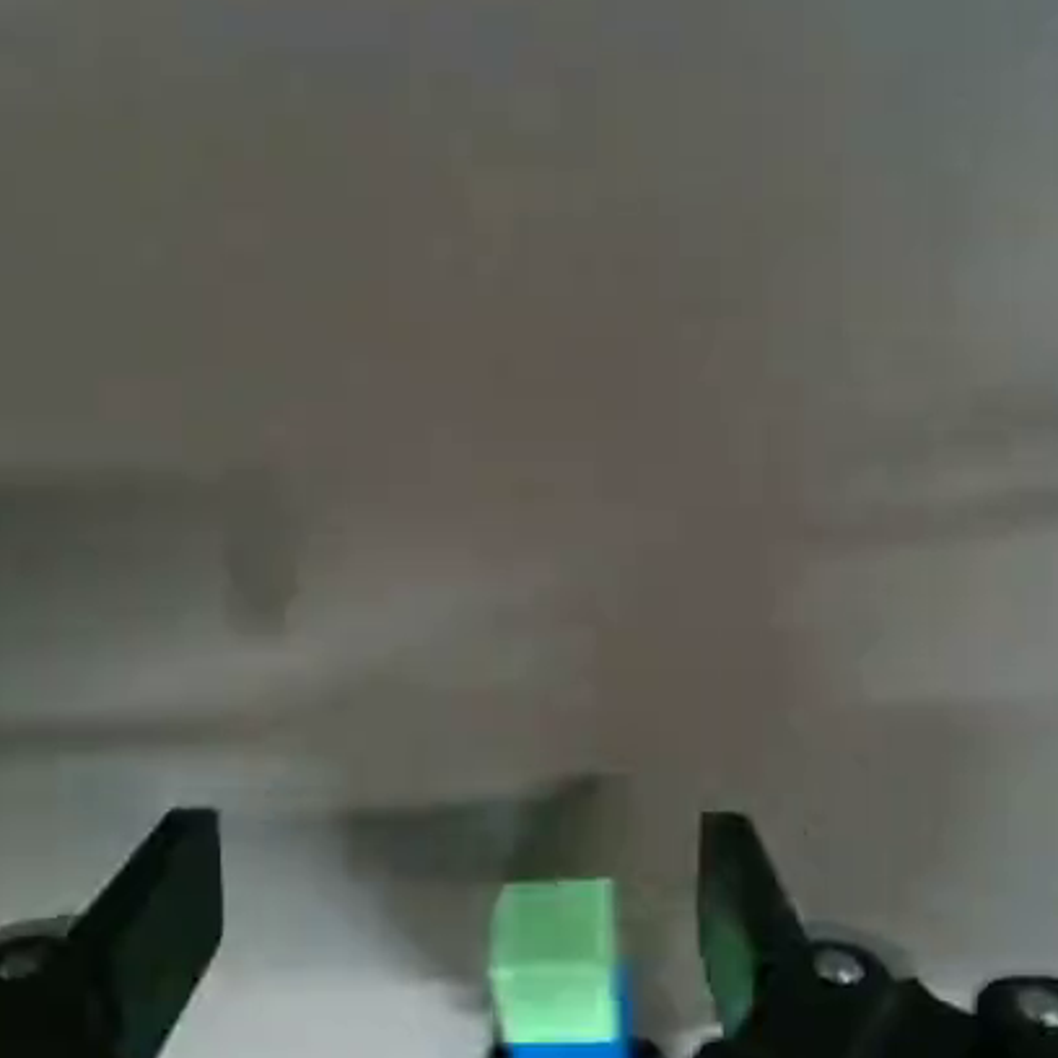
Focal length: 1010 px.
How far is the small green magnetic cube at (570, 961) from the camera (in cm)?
15.1
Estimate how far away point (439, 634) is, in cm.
16.1
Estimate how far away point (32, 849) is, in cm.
18.8
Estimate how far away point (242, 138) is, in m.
0.130
